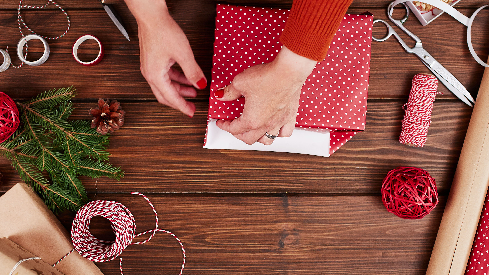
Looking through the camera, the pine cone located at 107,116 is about 47.9 cm away.
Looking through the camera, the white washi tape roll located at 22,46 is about 49.9 cm away.
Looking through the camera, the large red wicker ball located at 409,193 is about 46.2 cm away.
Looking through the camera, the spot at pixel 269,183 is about 51.1 cm away.
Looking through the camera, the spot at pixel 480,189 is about 47.7 cm away.
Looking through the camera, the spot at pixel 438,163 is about 51.9 cm away.
